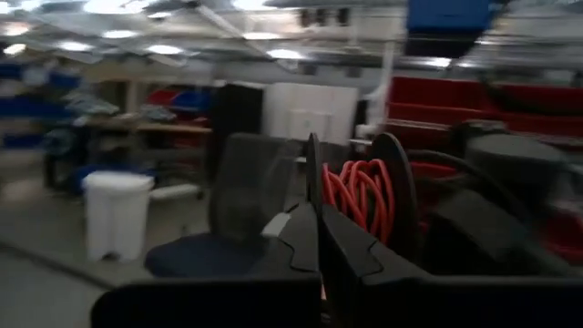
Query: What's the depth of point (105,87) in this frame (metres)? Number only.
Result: 4.66
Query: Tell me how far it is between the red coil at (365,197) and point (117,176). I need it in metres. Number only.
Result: 2.56
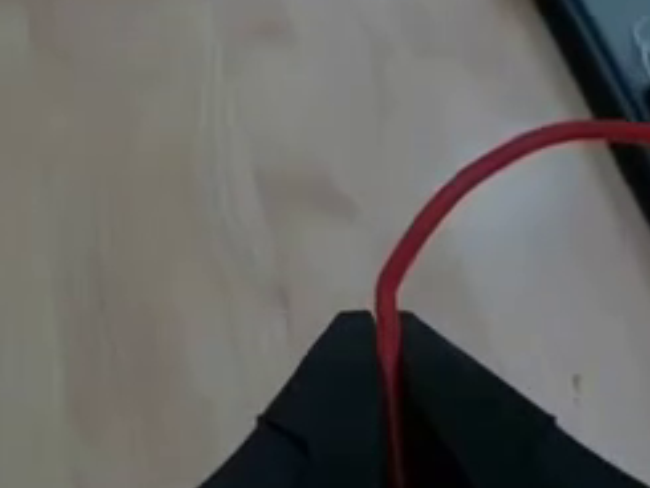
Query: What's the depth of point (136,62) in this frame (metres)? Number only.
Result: 0.37
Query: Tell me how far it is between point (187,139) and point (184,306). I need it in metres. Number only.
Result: 0.08
